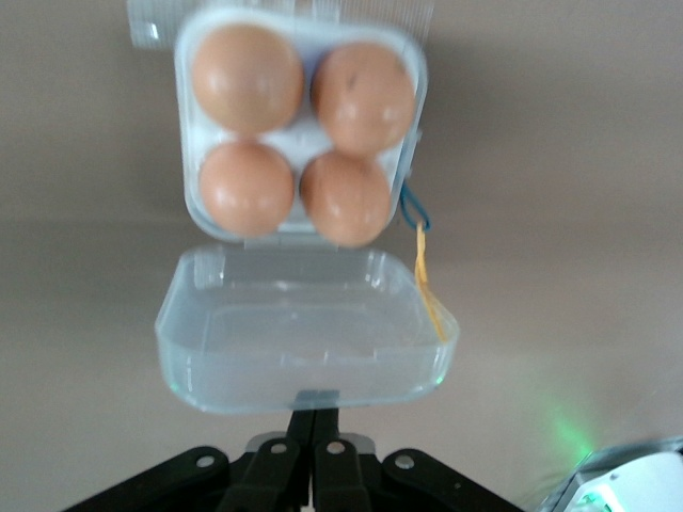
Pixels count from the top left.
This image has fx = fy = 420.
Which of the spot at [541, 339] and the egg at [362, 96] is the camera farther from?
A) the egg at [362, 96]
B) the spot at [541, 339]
B

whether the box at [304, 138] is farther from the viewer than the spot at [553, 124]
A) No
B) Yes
A

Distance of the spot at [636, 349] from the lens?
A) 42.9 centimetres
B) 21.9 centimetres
A

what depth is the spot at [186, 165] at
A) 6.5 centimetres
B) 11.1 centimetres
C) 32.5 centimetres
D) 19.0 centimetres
D

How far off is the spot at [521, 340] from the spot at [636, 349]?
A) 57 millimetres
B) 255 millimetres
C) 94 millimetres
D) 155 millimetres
D

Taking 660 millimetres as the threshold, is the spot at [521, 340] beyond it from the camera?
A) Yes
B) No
B

